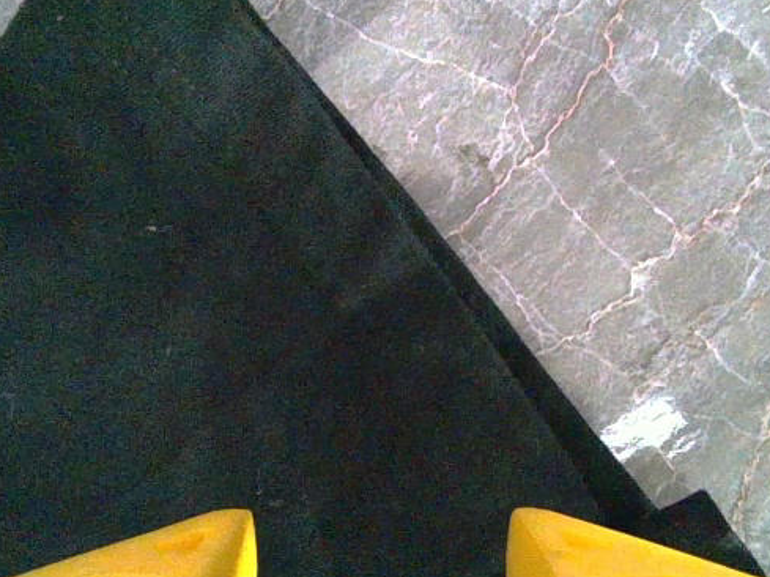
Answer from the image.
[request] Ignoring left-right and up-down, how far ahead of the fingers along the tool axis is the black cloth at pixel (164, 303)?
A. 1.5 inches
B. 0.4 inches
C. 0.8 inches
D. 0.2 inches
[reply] A. 1.5 inches
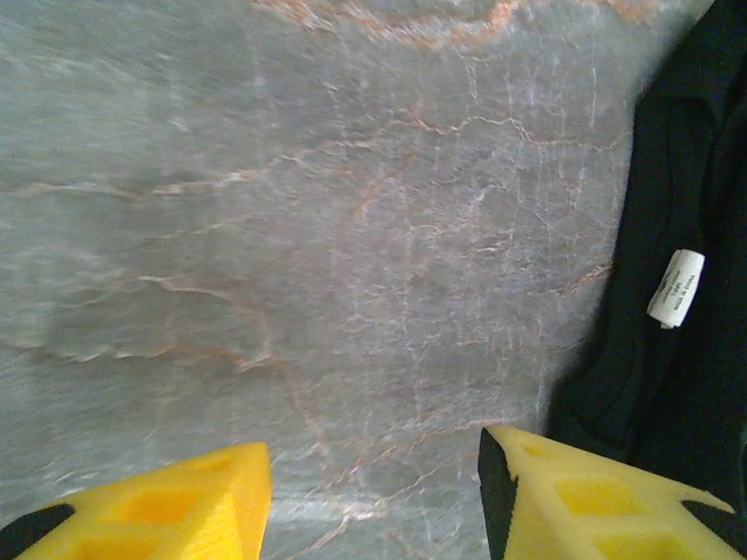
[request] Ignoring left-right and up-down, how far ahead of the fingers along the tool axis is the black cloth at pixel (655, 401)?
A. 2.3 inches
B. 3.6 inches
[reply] B. 3.6 inches
